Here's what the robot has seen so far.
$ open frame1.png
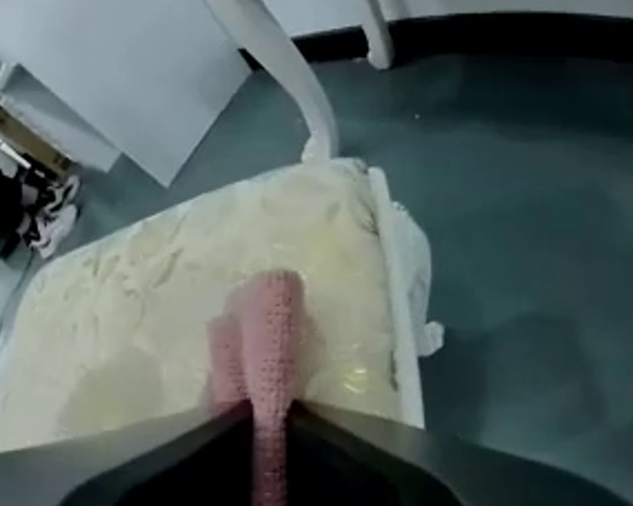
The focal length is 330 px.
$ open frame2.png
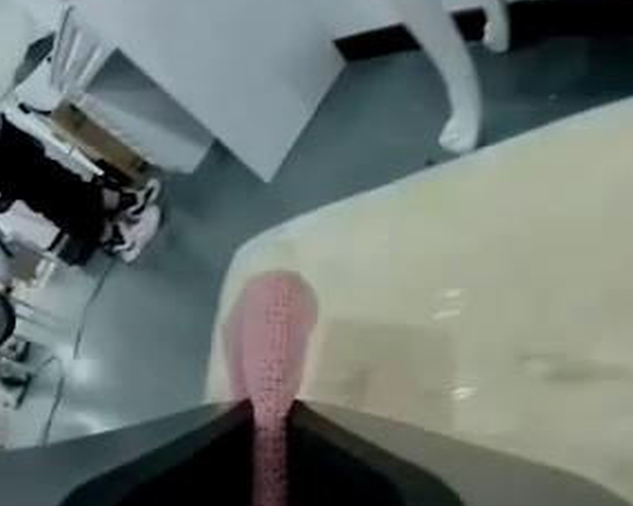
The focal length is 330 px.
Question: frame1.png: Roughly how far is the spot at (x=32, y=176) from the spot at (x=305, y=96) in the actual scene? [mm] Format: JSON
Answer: {"estimate_mm": 2182}

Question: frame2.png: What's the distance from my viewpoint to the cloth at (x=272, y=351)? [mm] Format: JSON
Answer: {"estimate_mm": 98}

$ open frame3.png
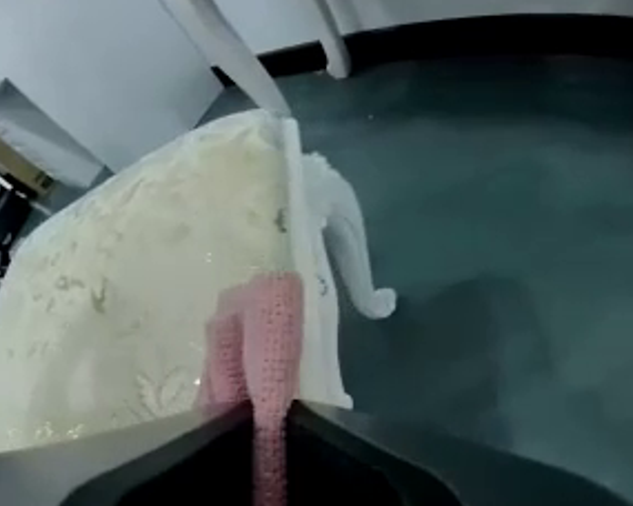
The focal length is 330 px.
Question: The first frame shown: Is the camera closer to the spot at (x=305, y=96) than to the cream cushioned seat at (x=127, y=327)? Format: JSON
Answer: {"estimate": false}

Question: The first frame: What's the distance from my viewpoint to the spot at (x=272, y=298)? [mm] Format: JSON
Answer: {"estimate_mm": 107}

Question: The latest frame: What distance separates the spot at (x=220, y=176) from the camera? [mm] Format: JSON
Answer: {"estimate_mm": 182}

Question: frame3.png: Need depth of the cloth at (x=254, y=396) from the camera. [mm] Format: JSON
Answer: {"estimate_mm": 99}

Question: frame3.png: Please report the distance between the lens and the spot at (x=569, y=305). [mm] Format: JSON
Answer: {"estimate_mm": 441}

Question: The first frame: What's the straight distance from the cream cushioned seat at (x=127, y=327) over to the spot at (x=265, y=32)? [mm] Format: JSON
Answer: {"estimate_mm": 507}

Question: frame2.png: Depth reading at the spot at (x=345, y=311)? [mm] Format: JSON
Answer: {"estimate_mm": 157}

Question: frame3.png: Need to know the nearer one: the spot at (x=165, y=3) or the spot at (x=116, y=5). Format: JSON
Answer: {"estimate": "spot at (x=116, y=5)"}

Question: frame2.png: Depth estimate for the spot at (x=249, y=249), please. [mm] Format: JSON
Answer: {"estimate_mm": 228}

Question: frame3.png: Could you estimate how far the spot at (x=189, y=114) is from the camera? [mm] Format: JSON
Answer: {"estimate_mm": 1167}

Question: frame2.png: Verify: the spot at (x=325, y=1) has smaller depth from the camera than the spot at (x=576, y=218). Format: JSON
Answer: {"estimate": false}

